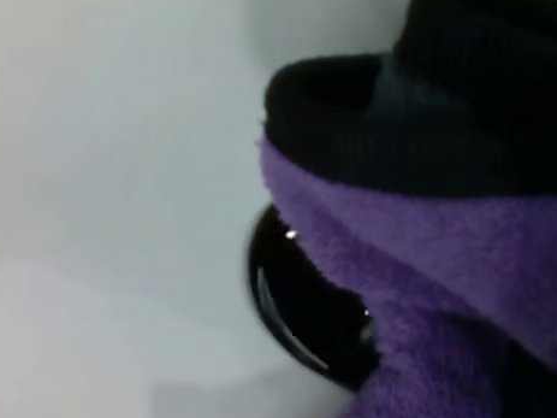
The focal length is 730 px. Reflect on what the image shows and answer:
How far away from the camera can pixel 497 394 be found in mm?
117

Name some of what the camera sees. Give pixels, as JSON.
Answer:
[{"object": "purple rag", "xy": [485, 292]}]

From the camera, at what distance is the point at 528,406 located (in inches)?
4.06

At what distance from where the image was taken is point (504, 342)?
4.60 inches

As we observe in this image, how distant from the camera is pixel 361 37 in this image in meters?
0.14
